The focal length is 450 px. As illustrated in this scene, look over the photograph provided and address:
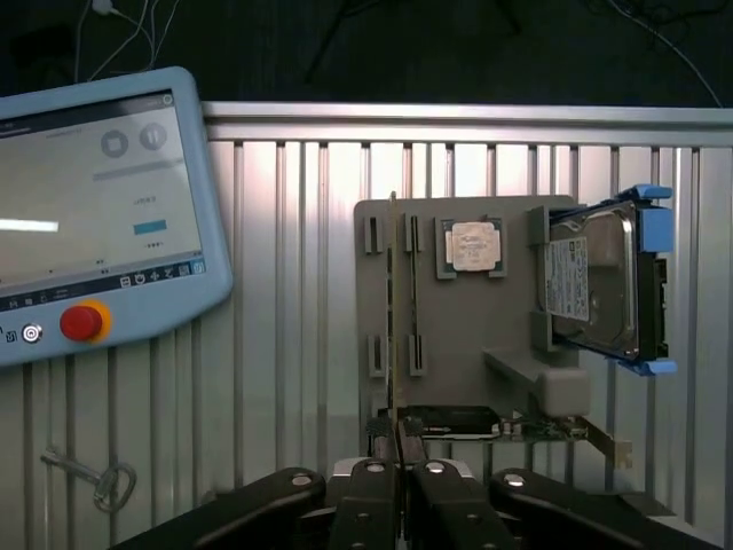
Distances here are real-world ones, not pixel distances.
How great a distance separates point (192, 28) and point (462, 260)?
4.014ft

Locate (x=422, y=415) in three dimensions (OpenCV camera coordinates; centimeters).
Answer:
(4.6, 11.0, 36.9)

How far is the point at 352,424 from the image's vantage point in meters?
0.424

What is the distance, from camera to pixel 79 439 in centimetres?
42.1

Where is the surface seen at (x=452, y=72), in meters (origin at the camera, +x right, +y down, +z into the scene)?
(0.242, -0.574, 1.238)

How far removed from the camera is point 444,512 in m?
0.086

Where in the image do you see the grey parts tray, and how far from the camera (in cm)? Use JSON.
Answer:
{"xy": [458, 343], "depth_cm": 42.0}

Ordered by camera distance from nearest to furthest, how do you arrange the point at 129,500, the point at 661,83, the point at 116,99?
1. the point at 116,99
2. the point at 129,500
3. the point at 661,83

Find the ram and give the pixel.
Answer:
[393, 297]

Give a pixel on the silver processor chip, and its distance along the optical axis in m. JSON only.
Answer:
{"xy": [474, 246], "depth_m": 0.406}

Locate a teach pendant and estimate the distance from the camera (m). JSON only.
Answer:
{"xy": [103, 205], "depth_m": 0.391}

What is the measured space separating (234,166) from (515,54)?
3.653 ft

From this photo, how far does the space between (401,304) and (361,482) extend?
1.050ft

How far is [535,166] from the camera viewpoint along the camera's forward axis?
0.432m

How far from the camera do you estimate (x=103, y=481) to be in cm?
41.9

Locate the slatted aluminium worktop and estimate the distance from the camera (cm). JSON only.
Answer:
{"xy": [286, 343], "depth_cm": 42.3}

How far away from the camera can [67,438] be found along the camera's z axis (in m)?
0.421

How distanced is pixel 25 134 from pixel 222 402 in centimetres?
29.3

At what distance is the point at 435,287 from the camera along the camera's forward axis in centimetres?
41.8

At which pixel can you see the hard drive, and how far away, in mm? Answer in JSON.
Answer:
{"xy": [596, 287], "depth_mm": 315}

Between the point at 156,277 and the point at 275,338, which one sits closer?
the point at 156,277

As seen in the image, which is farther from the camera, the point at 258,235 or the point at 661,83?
the point at 661,83

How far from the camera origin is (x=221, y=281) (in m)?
0.387
